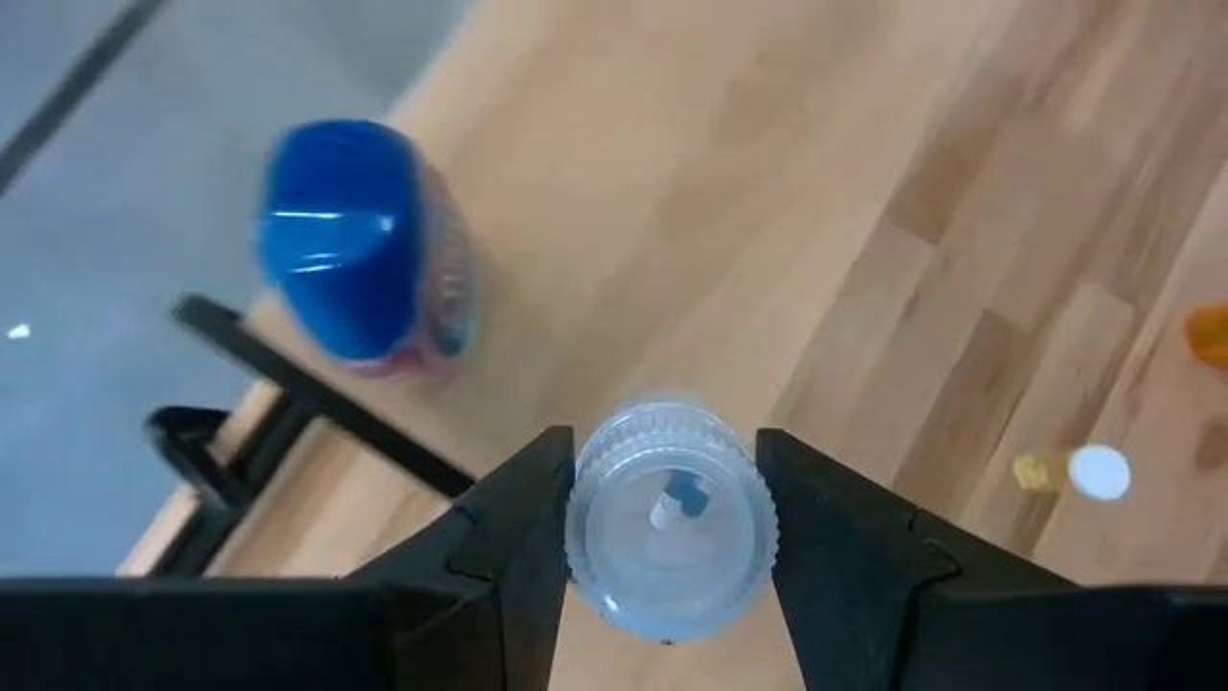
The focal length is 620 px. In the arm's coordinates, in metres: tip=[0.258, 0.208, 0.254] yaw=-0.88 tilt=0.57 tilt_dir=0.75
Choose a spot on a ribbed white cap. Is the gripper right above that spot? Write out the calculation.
Ribbed white cap: at (668, 519)
Spot straight below the gripper: (675, 459)
Error right in the picture ≈ -0.001 m
Error up in the picture ≈ -0.009 m
Picture right, in the arm's axes = (cos(yaw), sin(yaw)) = (cos(-0.88), sin(-0.88)) = (0.637, -0.771)
Picture up, in the arm's axes = (-sin(yaw), cos(yaw)) = (0.771, 0.637)
Move = error right × picture right + error up × picture up = -0.001 × (0.637, -0.771) + (-0.009) × (0.771, 0.637) = (-0.008, -0.005) m
Target = tip + move = (0.258, 0.208) + (-0.008, -0.005) = (0.250, 0.203) m
Length of the move = √((-0.008)² + (-0.005)²) = 0.009 m
Lined up (within 0.02 m)? 0.009 < 0.02, so yes
